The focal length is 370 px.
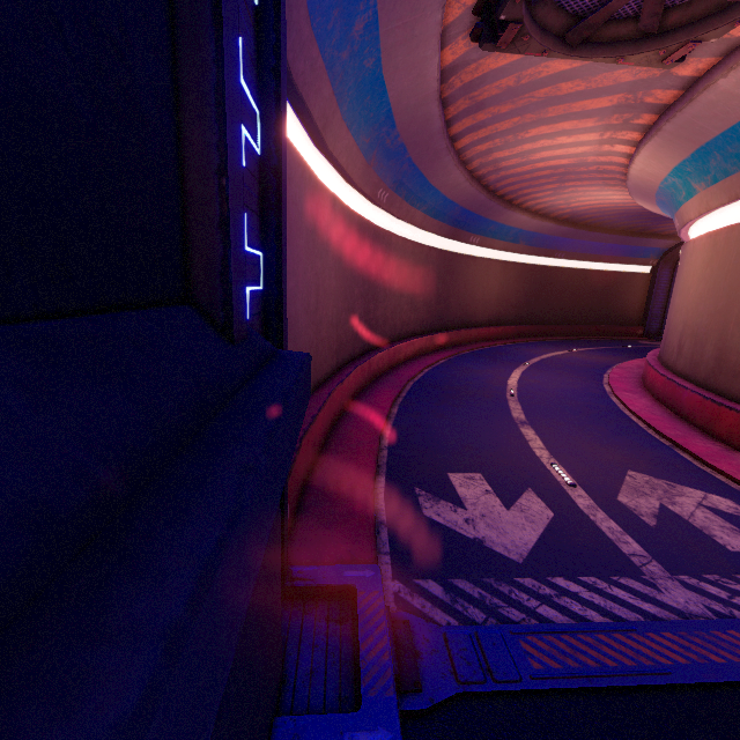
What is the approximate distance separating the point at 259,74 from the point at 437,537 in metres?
7.78

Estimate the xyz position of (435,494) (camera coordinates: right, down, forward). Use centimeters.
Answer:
(157, 299, 891)

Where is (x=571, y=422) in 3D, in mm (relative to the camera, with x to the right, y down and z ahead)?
(7822, 2040, 14344)

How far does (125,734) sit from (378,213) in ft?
66.7

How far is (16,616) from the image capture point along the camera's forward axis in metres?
0.69

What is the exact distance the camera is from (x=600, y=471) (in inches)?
413

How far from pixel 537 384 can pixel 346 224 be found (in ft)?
43.2

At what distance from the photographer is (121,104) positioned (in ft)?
5.47

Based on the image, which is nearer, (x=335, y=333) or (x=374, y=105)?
(x=374, y=105)

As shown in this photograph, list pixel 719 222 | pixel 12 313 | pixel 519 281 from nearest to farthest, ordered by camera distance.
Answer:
pixel 12 313 → pixel 719 222 → pixel 519 281

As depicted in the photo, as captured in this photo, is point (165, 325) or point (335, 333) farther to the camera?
point (335, 333)

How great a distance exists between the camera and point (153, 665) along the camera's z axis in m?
0.68

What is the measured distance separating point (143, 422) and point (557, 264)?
46.6 metres

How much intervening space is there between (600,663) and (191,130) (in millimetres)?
7284

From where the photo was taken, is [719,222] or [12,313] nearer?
[12,313]

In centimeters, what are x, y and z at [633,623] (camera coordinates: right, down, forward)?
(394, 380, 554)

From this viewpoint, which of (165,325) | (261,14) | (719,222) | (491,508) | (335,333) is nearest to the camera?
(165,325)

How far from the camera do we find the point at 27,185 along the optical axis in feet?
3.88

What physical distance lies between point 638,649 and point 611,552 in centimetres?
228

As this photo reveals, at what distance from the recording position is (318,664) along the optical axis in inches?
181

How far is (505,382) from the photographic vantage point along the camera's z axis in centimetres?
2023

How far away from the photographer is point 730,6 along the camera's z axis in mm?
8258

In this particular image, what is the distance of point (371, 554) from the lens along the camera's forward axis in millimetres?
6629
